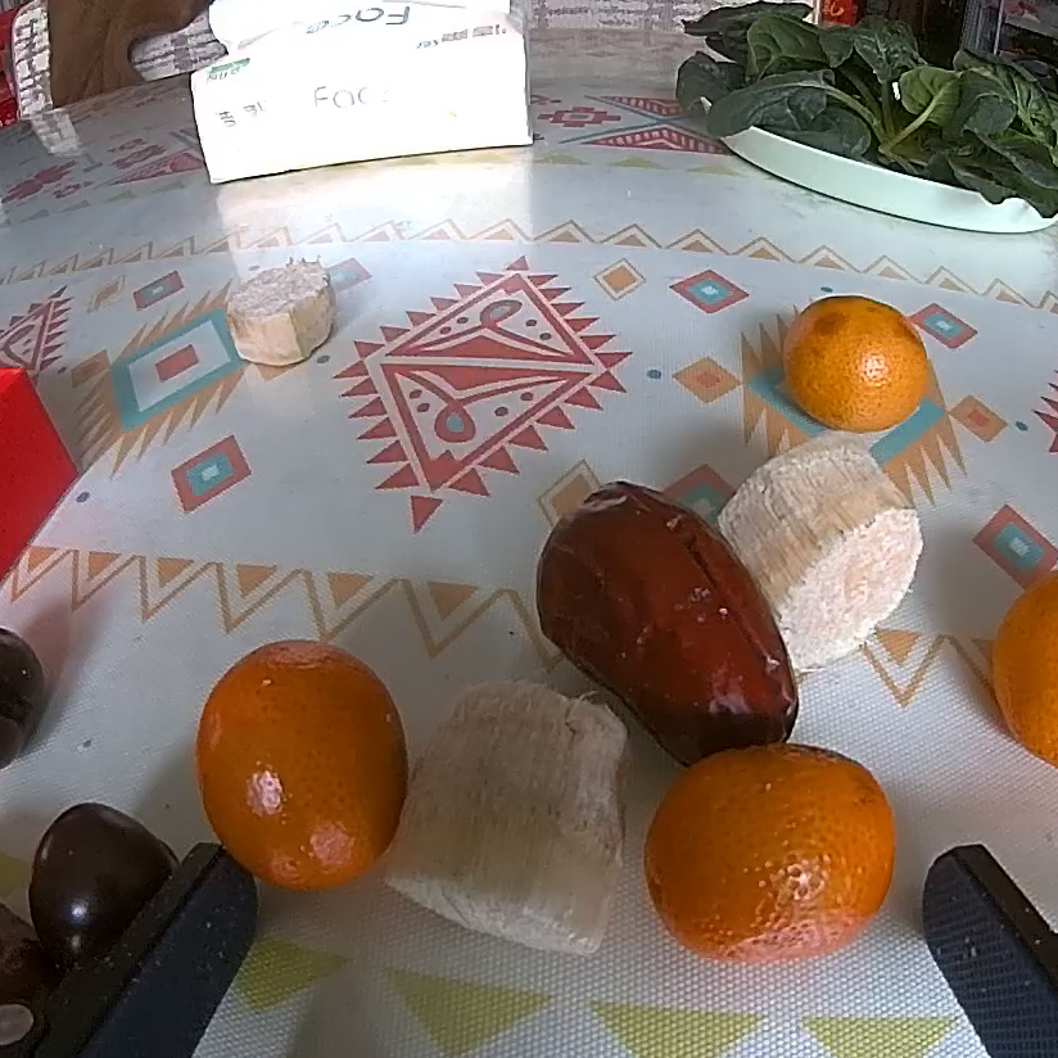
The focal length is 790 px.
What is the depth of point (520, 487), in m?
0.158
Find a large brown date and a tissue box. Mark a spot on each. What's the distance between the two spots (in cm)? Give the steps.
Large brown date: at (647, 598), depth ≈ 10.8 cm
Tissue box: at (362, 84), depth ≈ 23.9 cm
Difference in the image plane ≈ 22.1 cm
Depth difference = 23.9 - 10.8 = 13.1 cm
Straight-line distance = sqrt(difference in the image plane^2 + depth difference^2) = sqrt(22.1^2 + 13.1^2) = 25.7 cm
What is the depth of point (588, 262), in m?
0.214
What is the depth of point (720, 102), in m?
0.248
